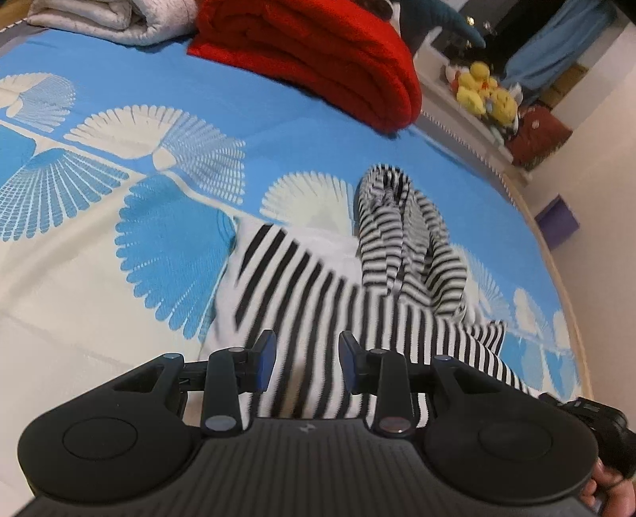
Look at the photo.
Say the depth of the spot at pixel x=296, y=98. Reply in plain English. The camera is separated from the spot at pixel x=296, y=98 by 55.9 cm.
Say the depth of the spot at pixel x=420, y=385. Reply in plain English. The camera is separated from the spot at pixel x=420, y=385 by 8.7 cm.
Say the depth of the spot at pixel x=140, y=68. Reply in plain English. The camera is separated from the spot at pixel x=140, y=68 by 38.6 cm.
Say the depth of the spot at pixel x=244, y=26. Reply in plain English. The camera is separated from the spot at pixel x=244, y=26 by 44.6 cm.
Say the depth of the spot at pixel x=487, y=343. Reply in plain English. The camera is separated from the spot at pixel x=487, y=343 by 33.4 cm.
